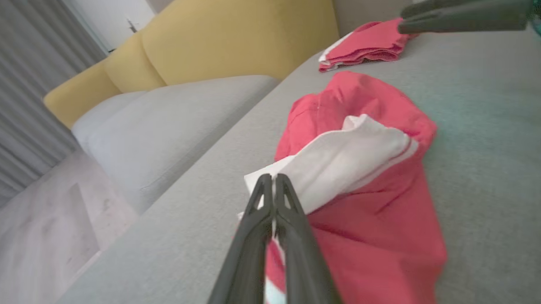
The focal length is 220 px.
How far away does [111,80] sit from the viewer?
219.0 cm

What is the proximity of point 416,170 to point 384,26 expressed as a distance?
0.329 meters

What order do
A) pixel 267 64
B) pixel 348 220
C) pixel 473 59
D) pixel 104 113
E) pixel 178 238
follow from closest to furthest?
pixel 348 220, pixel 178 238, pixel 473 59, pixel 267 64, pixel 104 113

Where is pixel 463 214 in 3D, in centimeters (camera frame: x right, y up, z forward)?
(14.9, -4.8, 16.1)

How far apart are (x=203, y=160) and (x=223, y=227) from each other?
17.8 centimetres

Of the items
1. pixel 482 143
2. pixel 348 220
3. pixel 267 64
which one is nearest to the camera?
pixel 348 220

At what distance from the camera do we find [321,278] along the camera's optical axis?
5.5 cm

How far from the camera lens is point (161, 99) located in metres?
0.945

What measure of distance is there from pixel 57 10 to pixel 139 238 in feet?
11.800

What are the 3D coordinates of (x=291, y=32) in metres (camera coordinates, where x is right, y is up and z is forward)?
(0.064, 0.362, 0.677)

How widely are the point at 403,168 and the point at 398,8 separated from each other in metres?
0.826

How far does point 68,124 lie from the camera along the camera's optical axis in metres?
2.081

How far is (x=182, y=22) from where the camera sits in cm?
92.7

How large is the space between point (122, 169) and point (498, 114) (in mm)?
760

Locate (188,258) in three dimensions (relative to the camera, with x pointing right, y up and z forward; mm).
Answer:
(-85, -110, 221)

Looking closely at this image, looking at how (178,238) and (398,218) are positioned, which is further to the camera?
(178,238)

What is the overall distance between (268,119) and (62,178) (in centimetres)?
259.8

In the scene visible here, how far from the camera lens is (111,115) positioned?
51.52 inches

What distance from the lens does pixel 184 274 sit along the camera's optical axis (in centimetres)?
20.8

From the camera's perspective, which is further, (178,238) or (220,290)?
(178,238)

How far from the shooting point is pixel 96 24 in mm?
2314

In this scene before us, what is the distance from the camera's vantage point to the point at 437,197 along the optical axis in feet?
0.579

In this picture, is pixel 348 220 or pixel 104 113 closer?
pixel 348 220
